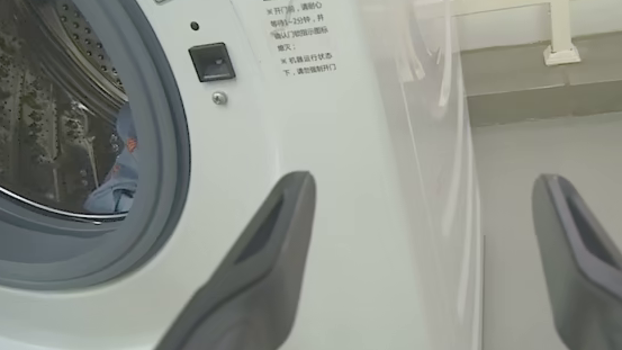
how far apart point (x=483, y=171) and point (x=321, y=330)
[cm]
Answer: 55.0 cm
Along the viewing direction, how far away is point (x=321, y=330) in cm?
Answer: 37.4 cm
Depth of point (x=483, y=171) from the viewer in cm?
Answer: 84.6 cm
